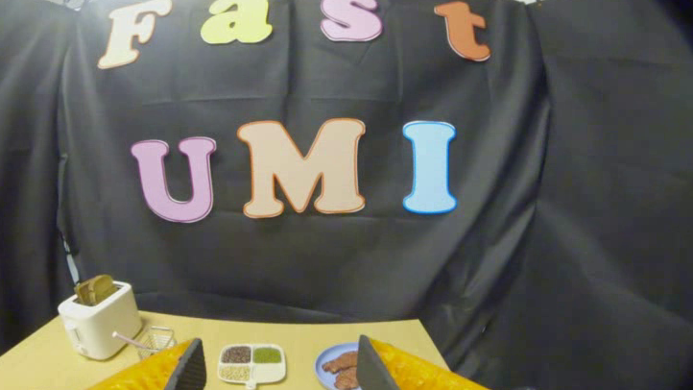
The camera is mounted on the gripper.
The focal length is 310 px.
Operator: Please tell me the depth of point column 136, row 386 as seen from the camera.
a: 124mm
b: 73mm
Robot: b
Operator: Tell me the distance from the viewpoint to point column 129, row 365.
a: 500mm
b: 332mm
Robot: a
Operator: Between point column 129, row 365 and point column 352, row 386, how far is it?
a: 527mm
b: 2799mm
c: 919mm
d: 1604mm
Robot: a
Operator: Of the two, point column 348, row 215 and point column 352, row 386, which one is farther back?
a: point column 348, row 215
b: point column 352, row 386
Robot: a
